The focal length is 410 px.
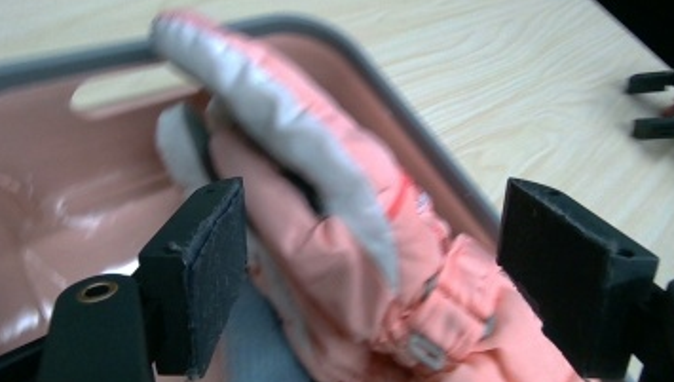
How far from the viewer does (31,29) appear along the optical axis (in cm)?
27.2

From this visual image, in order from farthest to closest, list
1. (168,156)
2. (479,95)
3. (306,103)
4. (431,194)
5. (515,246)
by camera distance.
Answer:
(479,95)
(431,194)
(168,156)
(306,103)
(515,246)

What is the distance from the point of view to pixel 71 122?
18.9 centimetres

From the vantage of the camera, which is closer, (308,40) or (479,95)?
(308,40)

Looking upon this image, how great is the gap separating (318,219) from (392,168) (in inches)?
1.23

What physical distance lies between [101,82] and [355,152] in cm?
21.6

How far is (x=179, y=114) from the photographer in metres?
0.174

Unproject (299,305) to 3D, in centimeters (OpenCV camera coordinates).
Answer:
(-1.5, 4.6, 16.6)

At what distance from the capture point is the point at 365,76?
0.740 feet

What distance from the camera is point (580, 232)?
7.4 centimetres

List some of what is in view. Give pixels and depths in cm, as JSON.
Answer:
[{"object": "glove", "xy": [314, 238], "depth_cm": 14.1}, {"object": "tray", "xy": [40, 200], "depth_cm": 21.0}]

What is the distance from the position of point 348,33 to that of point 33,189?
27.6 cm

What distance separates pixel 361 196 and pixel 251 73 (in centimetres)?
5.3

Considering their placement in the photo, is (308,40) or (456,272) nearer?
(456,272)

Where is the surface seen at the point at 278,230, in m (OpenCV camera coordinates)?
(-0.021, 0.014, 0.146)

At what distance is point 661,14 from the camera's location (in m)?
0.653

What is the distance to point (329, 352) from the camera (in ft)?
0.542

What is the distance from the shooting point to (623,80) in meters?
0.506
